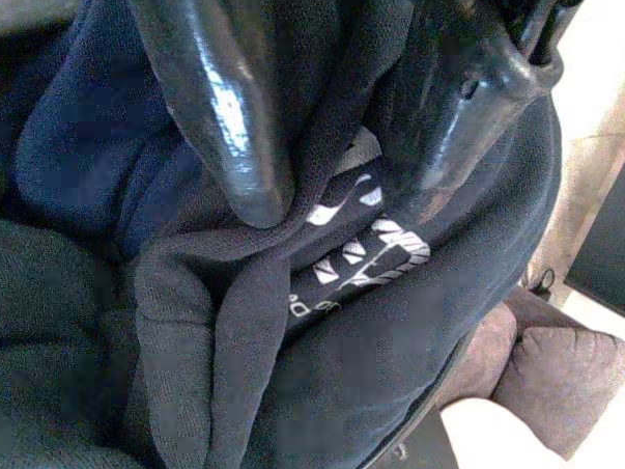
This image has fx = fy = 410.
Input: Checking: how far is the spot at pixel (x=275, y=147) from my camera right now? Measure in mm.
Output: 69 mm
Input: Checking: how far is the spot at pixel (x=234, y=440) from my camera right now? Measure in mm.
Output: 110 mm
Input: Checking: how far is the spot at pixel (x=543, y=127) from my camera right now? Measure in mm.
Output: 118 mm
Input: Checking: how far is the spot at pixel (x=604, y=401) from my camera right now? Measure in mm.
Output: 794 mm
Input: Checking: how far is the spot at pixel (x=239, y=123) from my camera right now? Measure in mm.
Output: 61 mm
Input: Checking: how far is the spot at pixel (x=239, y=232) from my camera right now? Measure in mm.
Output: 100 mm
